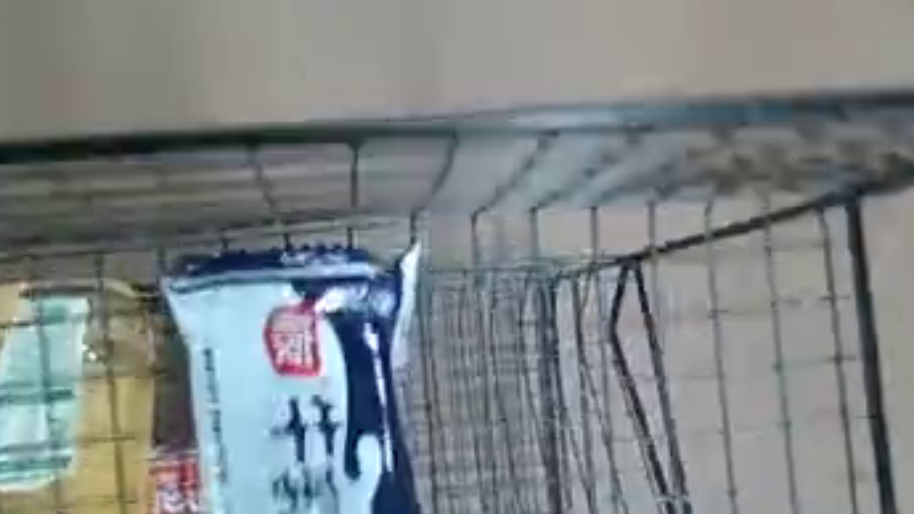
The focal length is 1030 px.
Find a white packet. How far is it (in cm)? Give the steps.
Pixel: (305, 491)
Opposite edges: (208, 502), (414, 486)
Span in pixels = √((414 - 208)² + (502 - 486)²) = 207 px
Actual span ≈ 3.9 cm
Depth = focal length × actual span / span in pixels = 1030 × 3.9 / 207 = 19.4 cm
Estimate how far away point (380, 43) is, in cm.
56.5
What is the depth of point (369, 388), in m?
0.194
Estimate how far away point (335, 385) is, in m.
0.192
